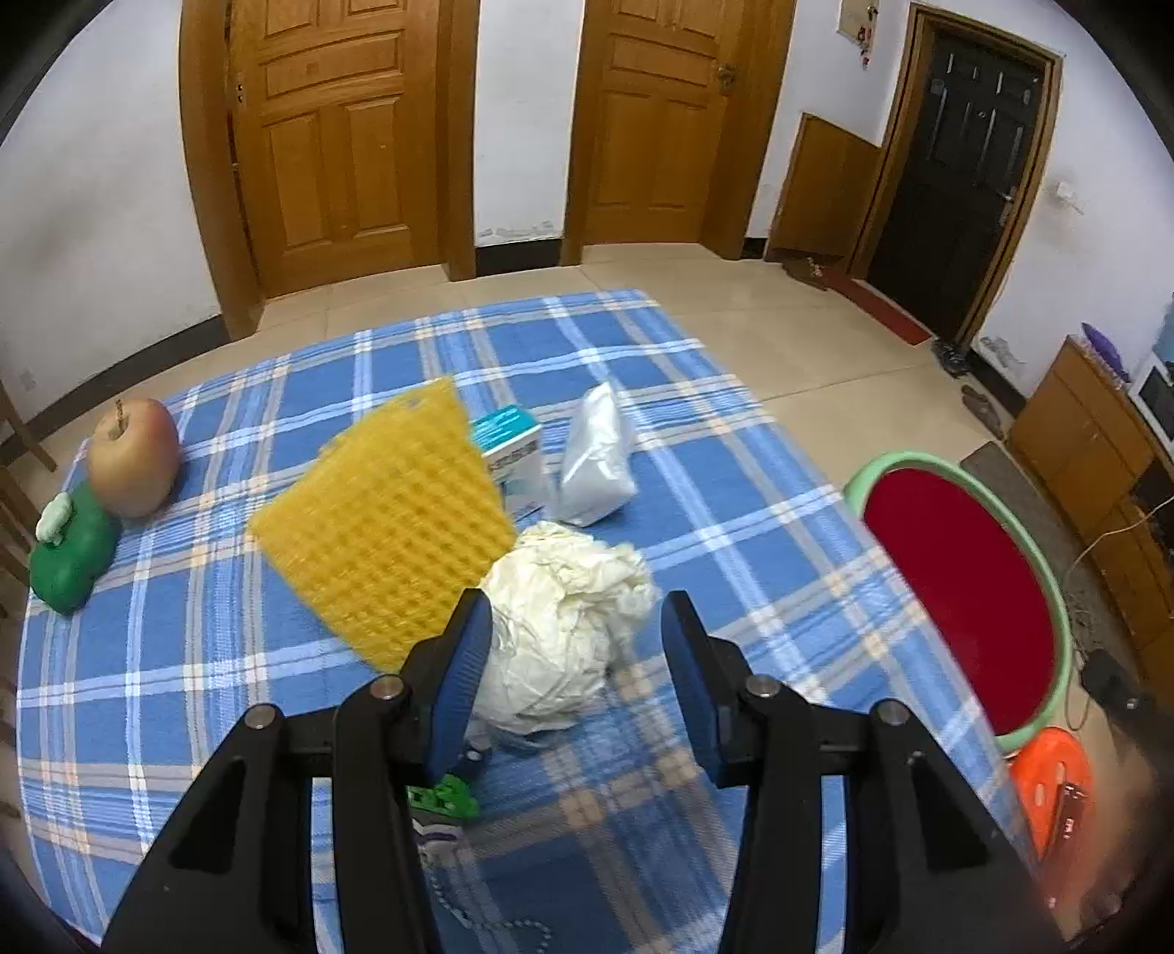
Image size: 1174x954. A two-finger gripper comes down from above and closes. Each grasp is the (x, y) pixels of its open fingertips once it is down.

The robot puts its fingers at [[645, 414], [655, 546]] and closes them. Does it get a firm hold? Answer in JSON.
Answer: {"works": false, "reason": "slips"}

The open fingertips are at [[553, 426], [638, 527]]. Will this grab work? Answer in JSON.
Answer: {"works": true}

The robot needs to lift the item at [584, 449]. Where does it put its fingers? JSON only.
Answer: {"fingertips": [[544, 447], [646, 471]]}

